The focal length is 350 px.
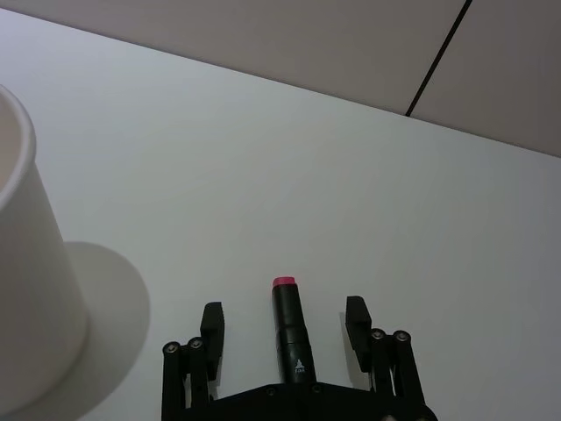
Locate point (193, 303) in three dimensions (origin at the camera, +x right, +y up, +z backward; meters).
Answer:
(-0.048, -0.053, -0.198)

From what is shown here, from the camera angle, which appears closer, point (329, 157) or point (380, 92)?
point (329, 157)

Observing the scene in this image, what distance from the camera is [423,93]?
1.061ft

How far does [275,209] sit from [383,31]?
0.588 feet

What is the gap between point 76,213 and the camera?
225 millimetres

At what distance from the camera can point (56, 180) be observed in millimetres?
236

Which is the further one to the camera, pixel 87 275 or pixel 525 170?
pixel 525 170

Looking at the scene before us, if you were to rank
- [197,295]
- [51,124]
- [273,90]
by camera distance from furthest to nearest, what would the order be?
1. [273,90]
2. [51,124]
3. [197,295]

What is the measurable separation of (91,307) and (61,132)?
14.5 cm

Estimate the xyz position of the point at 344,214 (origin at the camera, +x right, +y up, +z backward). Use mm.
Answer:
(50, -3, -258)

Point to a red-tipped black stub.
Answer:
(287, 329)

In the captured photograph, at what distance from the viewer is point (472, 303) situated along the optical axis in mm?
225

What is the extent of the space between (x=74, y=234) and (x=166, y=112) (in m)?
0.122

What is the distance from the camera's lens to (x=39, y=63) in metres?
0.287

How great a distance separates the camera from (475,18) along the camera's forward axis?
0.876 feet

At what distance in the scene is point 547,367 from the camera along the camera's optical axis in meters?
0.206

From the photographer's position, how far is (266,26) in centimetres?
30.9

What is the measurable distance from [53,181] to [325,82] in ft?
0.819
